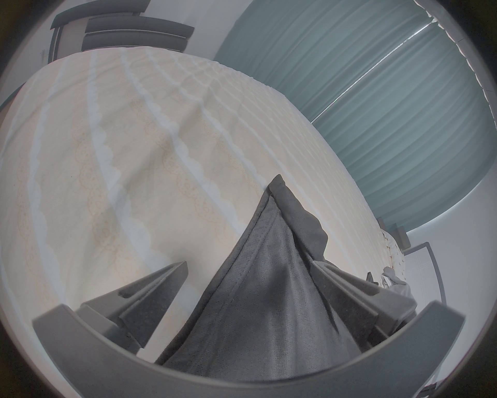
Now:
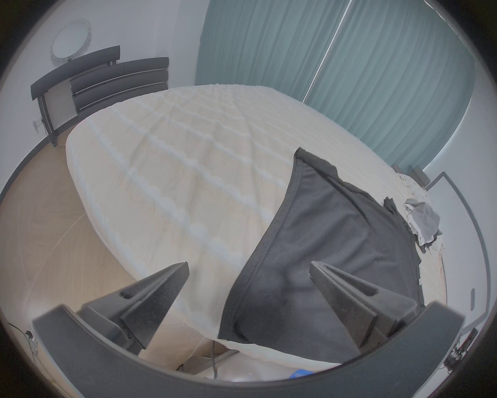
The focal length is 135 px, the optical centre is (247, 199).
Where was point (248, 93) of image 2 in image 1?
[248, 84]
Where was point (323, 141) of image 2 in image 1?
[318, 176]
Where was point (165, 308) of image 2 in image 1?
on the gripper
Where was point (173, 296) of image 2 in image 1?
on the gripper
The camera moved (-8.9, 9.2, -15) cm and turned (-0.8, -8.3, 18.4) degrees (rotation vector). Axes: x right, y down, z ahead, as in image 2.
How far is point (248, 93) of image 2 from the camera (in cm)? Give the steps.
Match in image 1: (248, 84)
Lens distortion: too large to triangulate
Depth by eye ≈ 61.8 cm
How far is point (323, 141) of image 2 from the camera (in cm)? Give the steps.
Match in image 1: (318, 176)
Lens distortion: too large to triangulate
Depth by eye ≈ 46.1 cm
